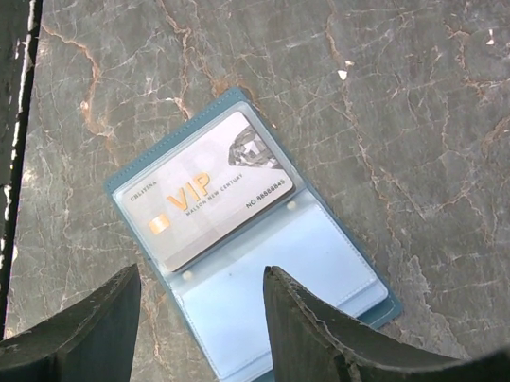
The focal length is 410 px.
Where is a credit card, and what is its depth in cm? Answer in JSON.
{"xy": [200, 196], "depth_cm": 23.2}
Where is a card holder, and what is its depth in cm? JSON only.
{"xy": [291, 236], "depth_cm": 22.2}
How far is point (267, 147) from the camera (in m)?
0.228
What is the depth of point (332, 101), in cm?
23.8
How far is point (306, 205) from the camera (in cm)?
22.3
